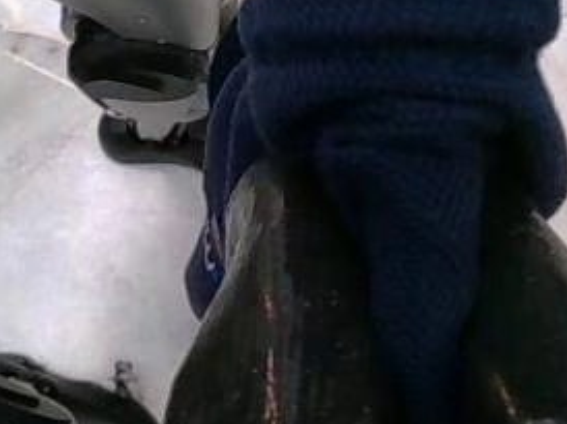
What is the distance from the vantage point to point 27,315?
30.58 inches

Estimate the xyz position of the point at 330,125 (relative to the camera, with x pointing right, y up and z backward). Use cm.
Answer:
(0.4, 0.7, -7.1)

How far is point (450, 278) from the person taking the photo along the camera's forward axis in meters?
0.06

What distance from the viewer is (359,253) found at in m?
0.07

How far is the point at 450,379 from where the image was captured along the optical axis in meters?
0.06

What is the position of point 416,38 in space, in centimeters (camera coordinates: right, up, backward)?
(1.1, 1.4, -6.9)

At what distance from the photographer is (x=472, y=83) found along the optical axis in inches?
2.72

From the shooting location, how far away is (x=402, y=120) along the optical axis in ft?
0.22

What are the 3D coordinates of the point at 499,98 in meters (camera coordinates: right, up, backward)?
(0.018, 0.010, -0.070)

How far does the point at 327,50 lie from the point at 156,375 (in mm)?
718

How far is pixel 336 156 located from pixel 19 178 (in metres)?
0.78

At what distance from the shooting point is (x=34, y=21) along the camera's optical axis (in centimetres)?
84.0

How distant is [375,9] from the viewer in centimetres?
6.9

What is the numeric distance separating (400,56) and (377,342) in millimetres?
24

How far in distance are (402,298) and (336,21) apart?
0.02 m

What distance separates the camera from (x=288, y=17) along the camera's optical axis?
71 mm

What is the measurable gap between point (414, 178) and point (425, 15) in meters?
0.01
